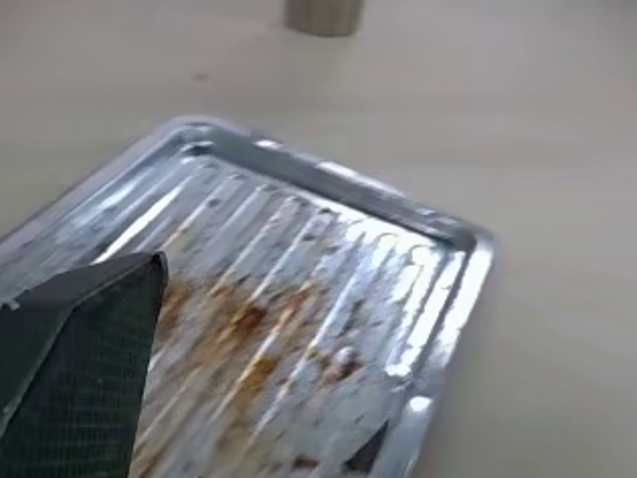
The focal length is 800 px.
Find the distance between the surface at [11, 436] and the camera.
a: 63 millimeters
b: 35 millimeters
c: 113 millimeters
d: 203 millimeters
a
Range to the surface at [356, 233]?
a: 33 millimeters
b: 144 millimeters
c: 301 millimeters
d: 69 millimeters
c
Find the depth of the surface at [59, 329].
a: 73 millimeters
b: 498 millimeters
c: 138 millimeters
d: 262 millimeters
a
Compute the depth of the surface at [310, 329] in camera coordinates.
a: 255 millimeters
b: 446 millimeters
c: 781 millimeters
a
What depth would a depth sensor at the camera report for the surface at [79, 215]?
a: 172 millimeters
b: 288 millimeters
c: 103 millimeters
d: 482 millimeters
b
What is the depth value of the surface at [330, 416]?
a: 449 millimeters
b: 1792 millimeters
c: 225 millimeters
d: 897 millimeters
c
How far away from the viewer does the surface at [225, 389] sit?
a: 48 millimeters
b: 105 millimeters
c: 499 millimeters
d: 229 millimeters
d
